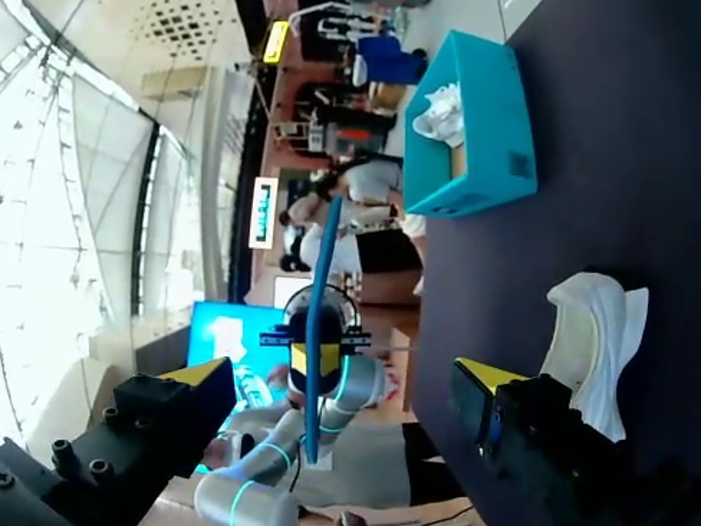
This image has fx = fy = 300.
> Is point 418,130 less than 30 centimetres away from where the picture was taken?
no
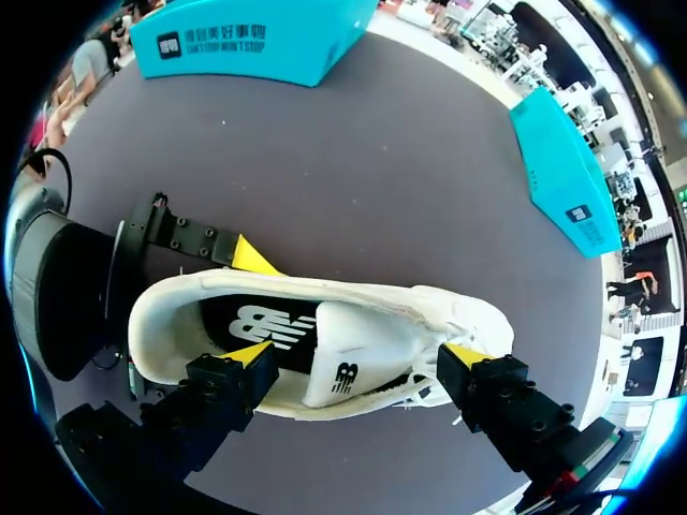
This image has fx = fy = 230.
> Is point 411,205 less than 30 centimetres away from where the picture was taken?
yes
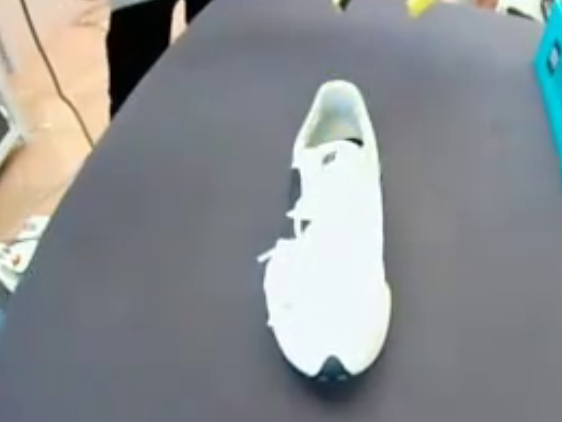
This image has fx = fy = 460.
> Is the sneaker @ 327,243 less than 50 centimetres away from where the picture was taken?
yes
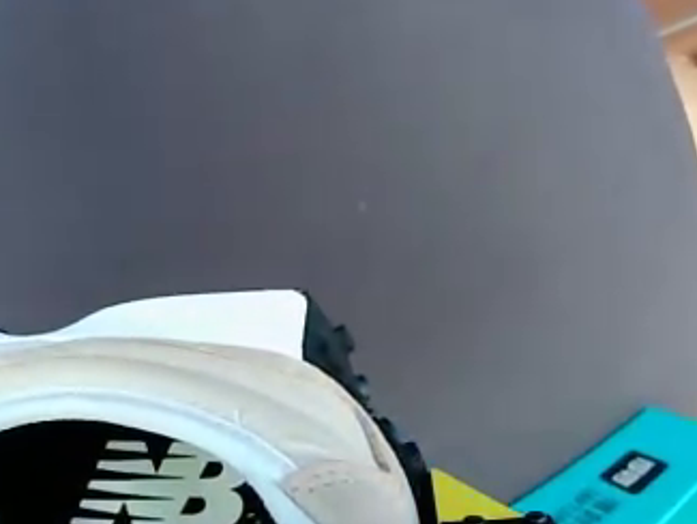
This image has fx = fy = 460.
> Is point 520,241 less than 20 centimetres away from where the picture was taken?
no
